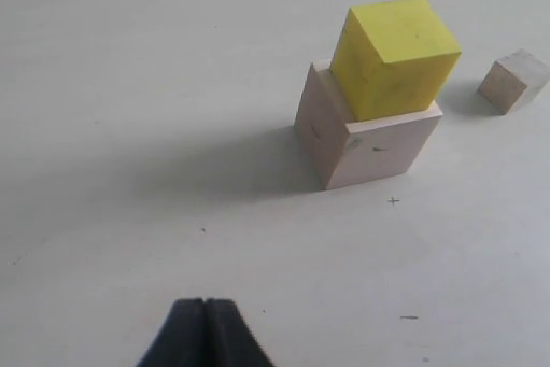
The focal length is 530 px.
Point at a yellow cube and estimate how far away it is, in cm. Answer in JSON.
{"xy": [395, 57], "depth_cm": 36.1}
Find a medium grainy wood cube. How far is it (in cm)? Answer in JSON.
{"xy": [518, 76], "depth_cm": 49.9}
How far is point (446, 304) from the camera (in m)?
0.41
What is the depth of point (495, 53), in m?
0.57
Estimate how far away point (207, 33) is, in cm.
57.4
